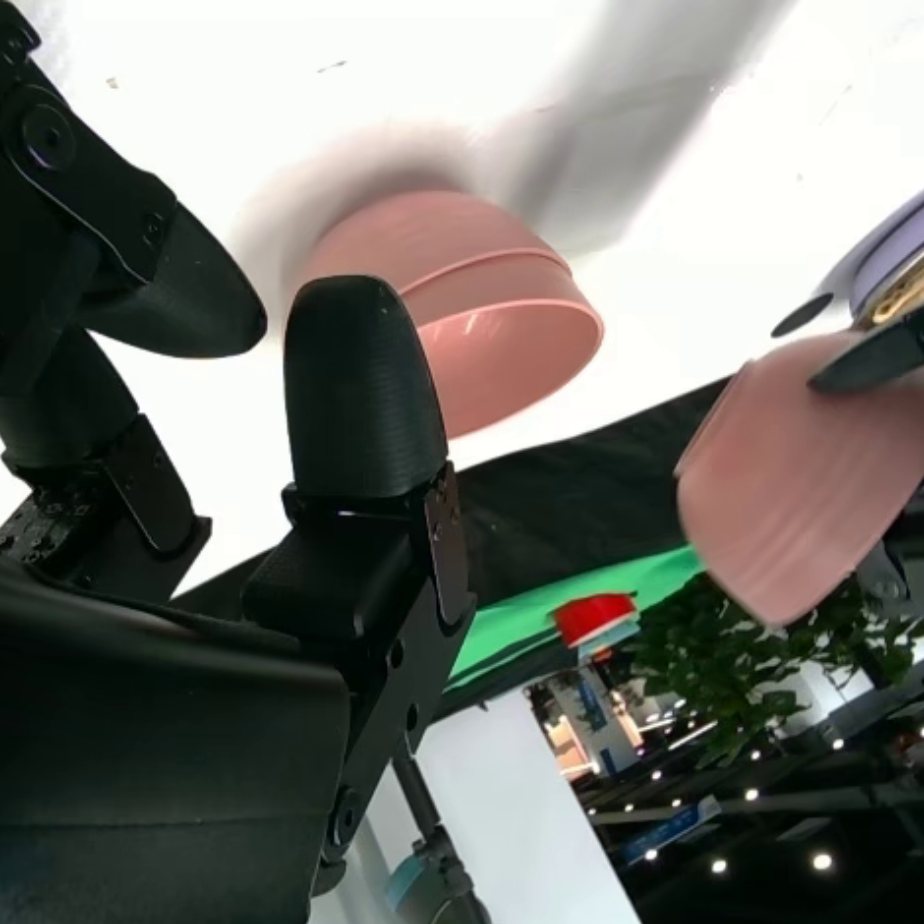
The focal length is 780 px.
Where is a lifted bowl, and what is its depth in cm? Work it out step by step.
Pixel: (818, 482)
Edges: (720, 395), (898, 514)
Size in the image = √((898 - 720)² + (514 - 395)²) = 214 px
Real size ≈ 7.9 cm
Distance = focal length × real size / size in the image = 780 × 7.9 / 214 = 28.8 cm
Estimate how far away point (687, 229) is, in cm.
44.3
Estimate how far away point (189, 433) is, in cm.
38.8
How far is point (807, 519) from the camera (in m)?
0.270
